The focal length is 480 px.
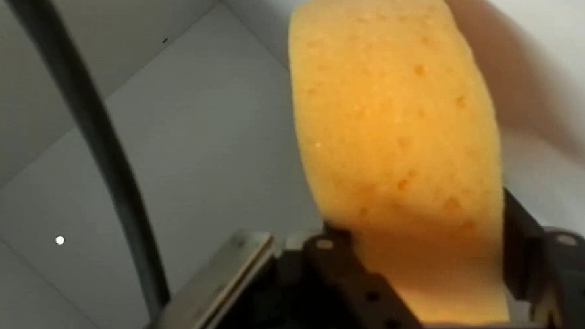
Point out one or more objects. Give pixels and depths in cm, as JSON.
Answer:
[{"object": "sponge", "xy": [397, 102], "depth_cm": 13.3}]

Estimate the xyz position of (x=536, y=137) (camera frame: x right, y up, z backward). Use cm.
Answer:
(10.4, 1.2, -19.8)

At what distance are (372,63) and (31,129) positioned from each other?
218 mm

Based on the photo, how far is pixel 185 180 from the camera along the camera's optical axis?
1.107 feet

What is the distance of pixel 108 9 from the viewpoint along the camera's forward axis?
0.767 ft

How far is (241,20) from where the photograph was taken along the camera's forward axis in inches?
13.91

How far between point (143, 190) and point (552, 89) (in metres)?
0.256

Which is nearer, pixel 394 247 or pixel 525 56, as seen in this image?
pixel 394 247

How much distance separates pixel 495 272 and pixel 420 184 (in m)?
0.036

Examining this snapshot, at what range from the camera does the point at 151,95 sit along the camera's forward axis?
1.104 feet

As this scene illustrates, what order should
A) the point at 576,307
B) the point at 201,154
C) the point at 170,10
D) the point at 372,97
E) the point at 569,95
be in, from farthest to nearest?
the point at 201,154 → the point at 170,10 → the point at 569,95 → the point at 372,97 → the point at 576,307

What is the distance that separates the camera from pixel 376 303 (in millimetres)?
92

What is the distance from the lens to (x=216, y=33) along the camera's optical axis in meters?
0.350

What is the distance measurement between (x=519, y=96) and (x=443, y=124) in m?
0.075

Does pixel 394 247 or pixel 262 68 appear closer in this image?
pixel 394 247

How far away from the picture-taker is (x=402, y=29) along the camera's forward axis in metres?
0.143

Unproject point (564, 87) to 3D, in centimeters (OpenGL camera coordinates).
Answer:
(9.6, 2.7, -16.3)

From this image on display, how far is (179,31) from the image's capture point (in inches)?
13.17
